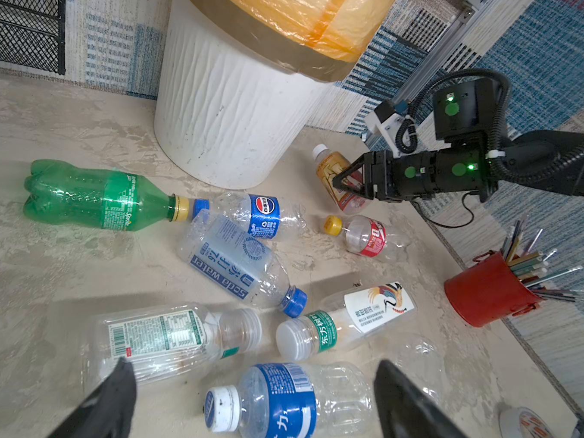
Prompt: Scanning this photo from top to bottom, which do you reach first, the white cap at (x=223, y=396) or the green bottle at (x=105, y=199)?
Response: the green bottle

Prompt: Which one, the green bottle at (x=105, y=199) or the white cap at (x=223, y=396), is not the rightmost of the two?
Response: the green bottle

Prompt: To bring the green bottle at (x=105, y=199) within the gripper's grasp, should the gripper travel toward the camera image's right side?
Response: no

